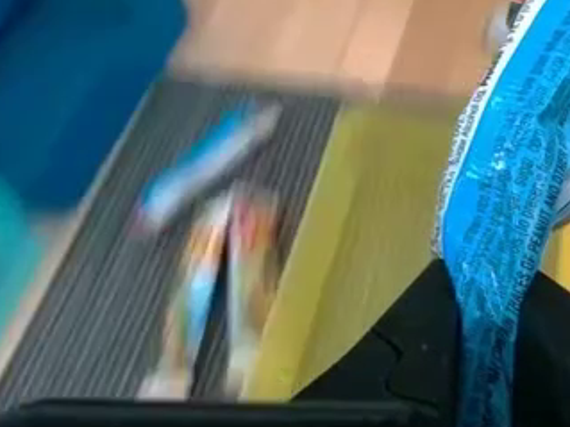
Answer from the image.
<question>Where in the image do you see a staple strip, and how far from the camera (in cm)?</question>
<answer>Not visible</answer>
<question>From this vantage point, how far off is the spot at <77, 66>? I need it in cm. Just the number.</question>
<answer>57.1</answer>
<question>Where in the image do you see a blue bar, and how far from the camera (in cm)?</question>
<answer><561, 104>, 7.8 centimeters</answer>
